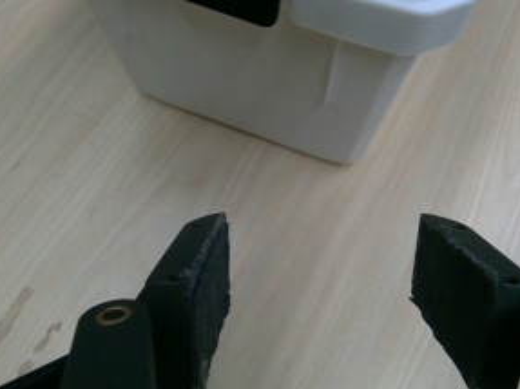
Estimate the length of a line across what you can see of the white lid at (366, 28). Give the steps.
Actual span ≈ 5.3 cm
Endpoints: (307, 28), (462, 28)
Span in pixels = 462 - 307 = 155 px
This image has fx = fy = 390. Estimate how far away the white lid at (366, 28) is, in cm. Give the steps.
Distance from the camera = focal length × actual span / span in pixels = 390 × 5.3 / 155 = 13.3 cm
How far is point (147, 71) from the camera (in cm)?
22.3
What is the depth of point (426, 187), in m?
0.24
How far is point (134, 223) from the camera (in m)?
0.23
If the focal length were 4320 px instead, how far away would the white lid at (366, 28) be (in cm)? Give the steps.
Distance from the camera = focal length × actual span / span in pixels = 4320 × 5.3 / 155 = 147.7 cm
